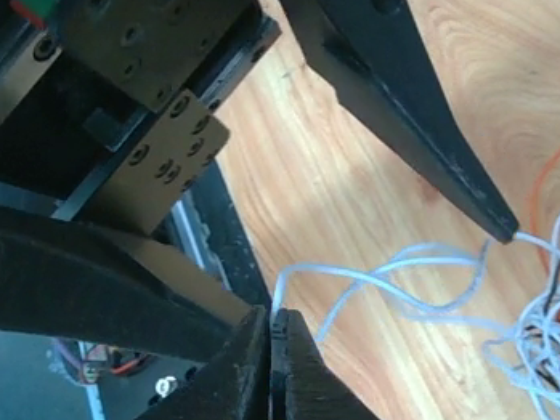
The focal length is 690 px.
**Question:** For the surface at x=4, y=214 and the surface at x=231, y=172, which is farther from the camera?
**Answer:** The surface at x=231, y=172.

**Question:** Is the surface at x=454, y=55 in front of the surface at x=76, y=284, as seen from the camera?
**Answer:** No.

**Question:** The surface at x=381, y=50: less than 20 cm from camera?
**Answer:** Yes.

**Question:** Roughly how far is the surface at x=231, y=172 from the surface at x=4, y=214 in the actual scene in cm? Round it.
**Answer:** 33 cm.

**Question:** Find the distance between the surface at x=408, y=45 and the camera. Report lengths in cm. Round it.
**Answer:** 15 cm.

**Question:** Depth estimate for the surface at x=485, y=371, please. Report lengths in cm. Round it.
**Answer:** 32 cm.

